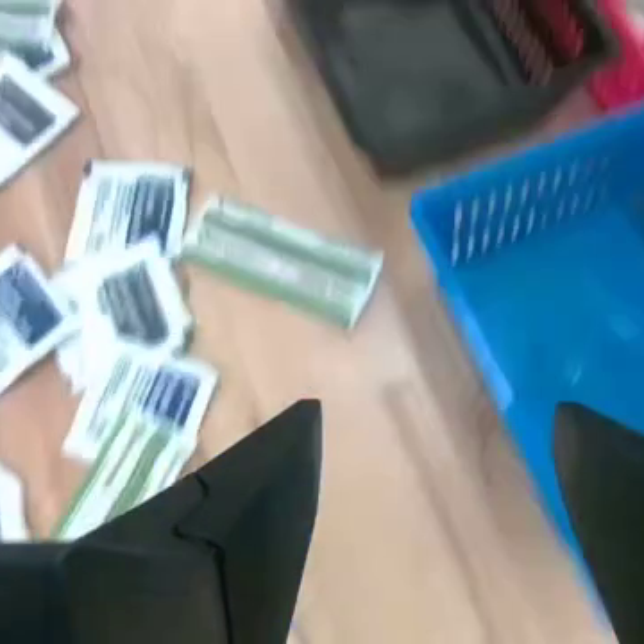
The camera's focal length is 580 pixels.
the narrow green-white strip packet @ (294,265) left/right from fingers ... 5 cm left
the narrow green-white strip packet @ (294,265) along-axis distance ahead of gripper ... 15 cm
